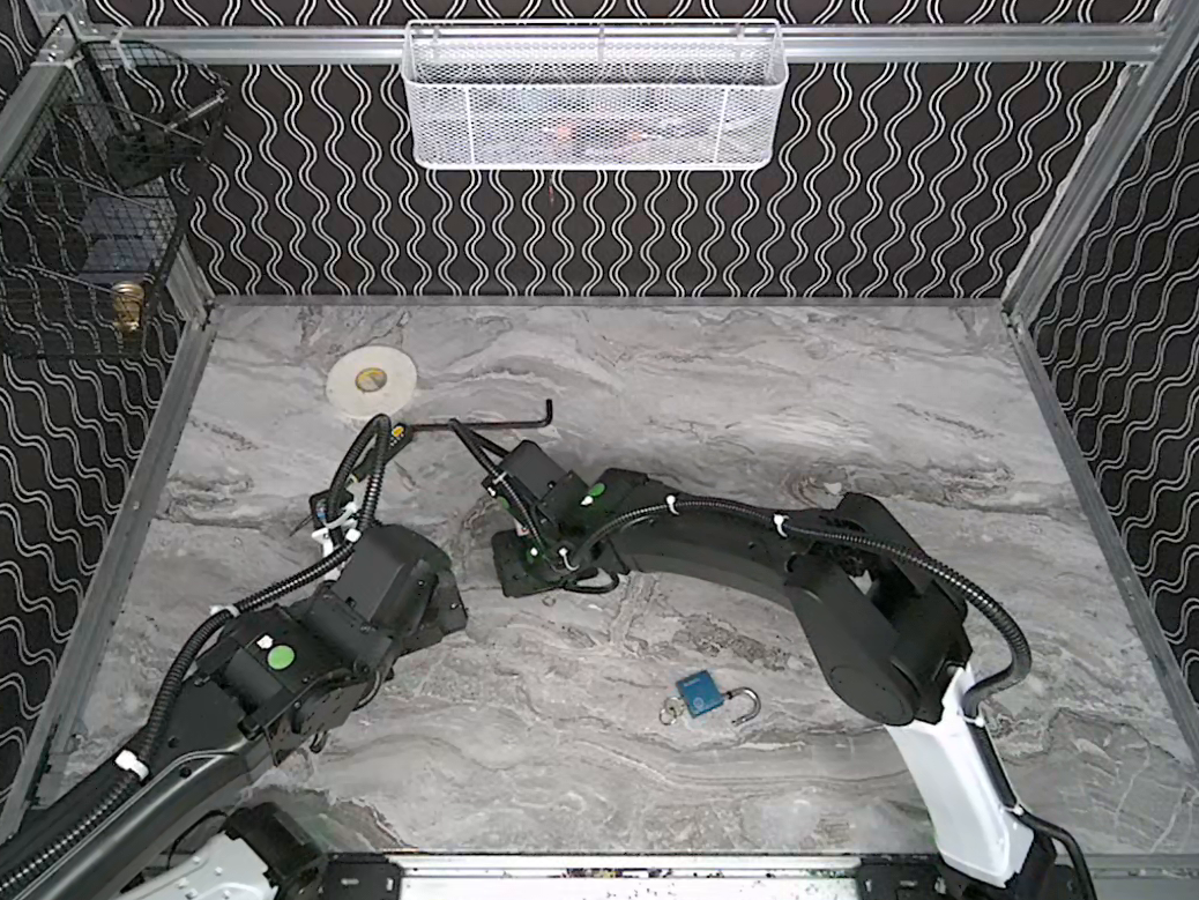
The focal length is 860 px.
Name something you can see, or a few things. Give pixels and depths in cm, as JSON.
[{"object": "blue padlock", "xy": [700, 693], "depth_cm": 87.4}, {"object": "white wire mesh basket", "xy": [587, 96], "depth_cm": 61.5}, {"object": "black wire basket", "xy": [68, 238], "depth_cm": 95.6}, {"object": "brass item in basket", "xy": [128, 297], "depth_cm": 82.7}]
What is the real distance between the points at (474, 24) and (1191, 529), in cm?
95.6
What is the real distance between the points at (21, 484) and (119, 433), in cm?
21.2
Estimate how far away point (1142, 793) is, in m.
0.823
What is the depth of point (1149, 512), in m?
0.983
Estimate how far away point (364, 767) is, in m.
0.841
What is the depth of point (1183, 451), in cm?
92.1
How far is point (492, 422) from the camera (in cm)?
109.6
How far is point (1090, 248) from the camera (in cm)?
111.8
